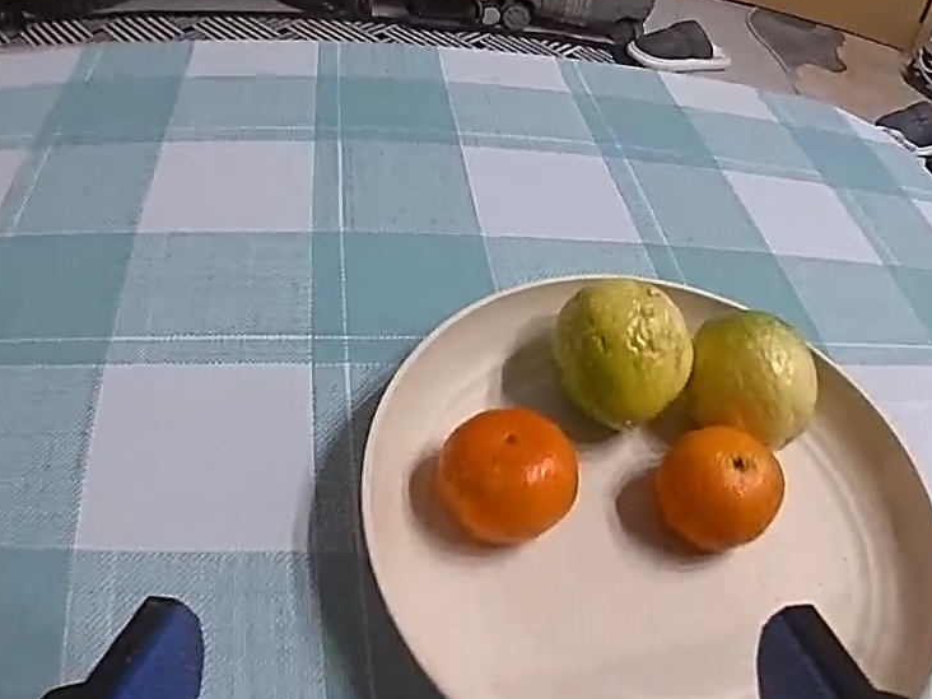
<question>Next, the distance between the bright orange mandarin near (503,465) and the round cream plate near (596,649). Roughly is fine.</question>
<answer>about 63 millimeters</answer>
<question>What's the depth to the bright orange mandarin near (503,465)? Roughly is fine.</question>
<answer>about 238 millimeters</answer>
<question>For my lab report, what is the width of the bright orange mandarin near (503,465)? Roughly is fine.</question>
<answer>about 43 millimeters</answer>
